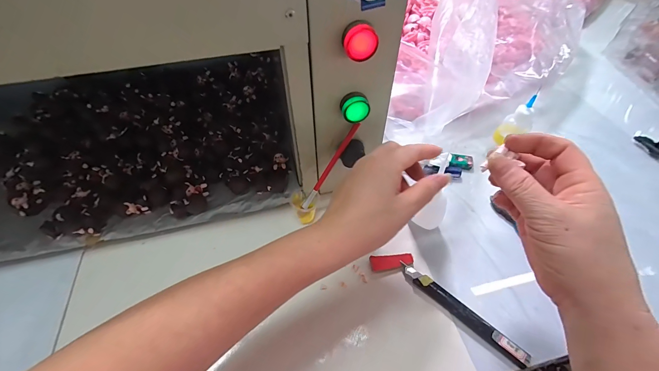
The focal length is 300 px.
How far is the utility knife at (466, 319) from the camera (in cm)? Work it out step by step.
Edge pixels: (401, 265), (529, 363)
Physical span parallel to the image plane ≈ 16.8 cm
Apparent span = √((529 - 401)² + (363 - 265)²) = 161 px
Distance from the camera = focal length · physical span / apparent span = 300 · 16.8 / 161 = 31.3 cm
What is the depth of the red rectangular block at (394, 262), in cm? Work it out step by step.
Edge pixels: (370, 264), (413, 261)
Physical span parallel to the image plane ≈ 5.1 cm
Apparent span = √((413 - 370)² + (264 - 261)²) = 43 px
Distance from the camera = focal length · physical span / apparent span = 300 · 5.1 / 43 = 35.6 cm
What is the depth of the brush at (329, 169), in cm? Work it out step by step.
Edge pixels: (357, 123), (302, 209)
Physical span parallel to the image plane ≈ 12.1 cm
Apparent span = √((357 - 302)² + (209 - 123)²) = 102 px
Distance from the camera = focal length · physical span / apparent span = 300 · 12.1 / 102 = 35.6 cm
